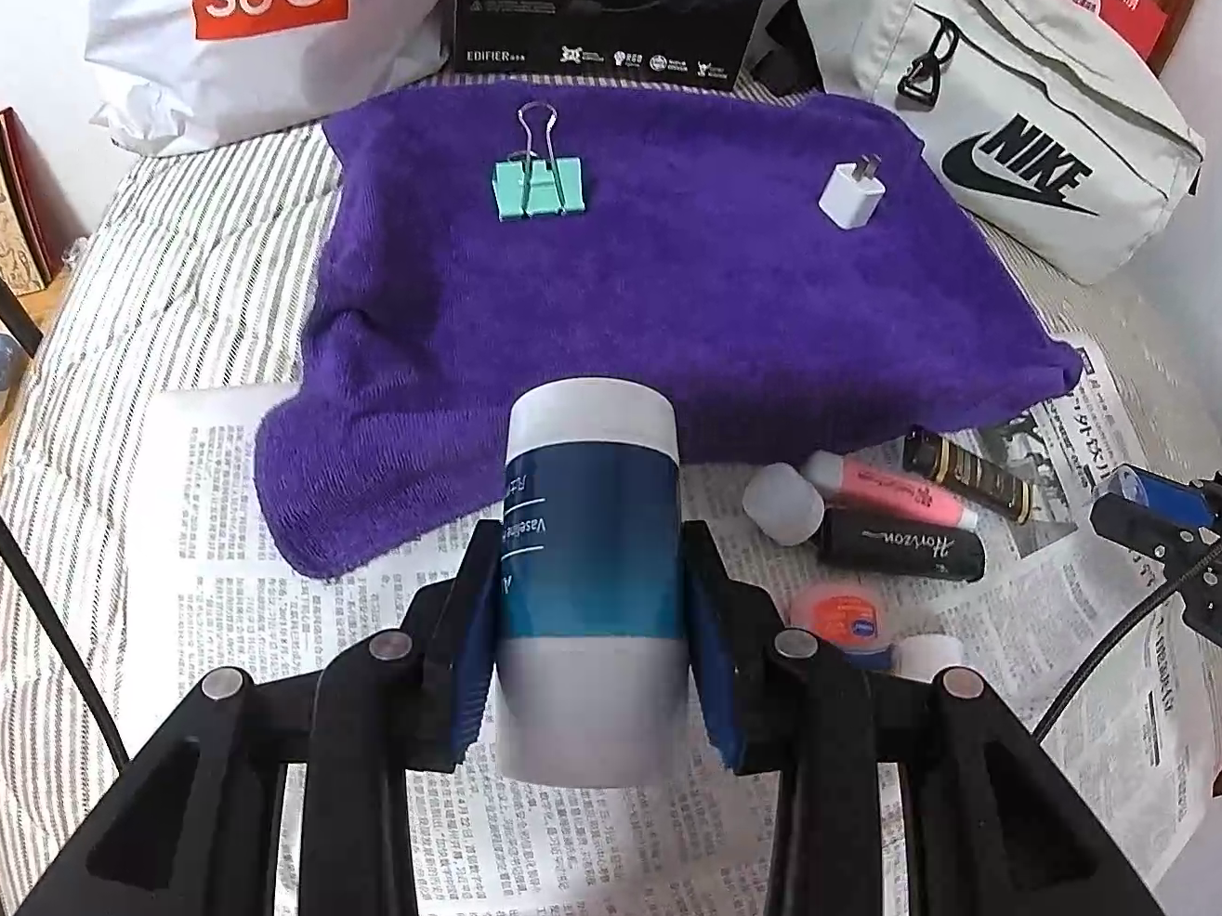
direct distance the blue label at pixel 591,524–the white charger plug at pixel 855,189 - 276 mm
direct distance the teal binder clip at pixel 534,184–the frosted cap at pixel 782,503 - 181 mm
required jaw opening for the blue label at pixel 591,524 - 31 mm
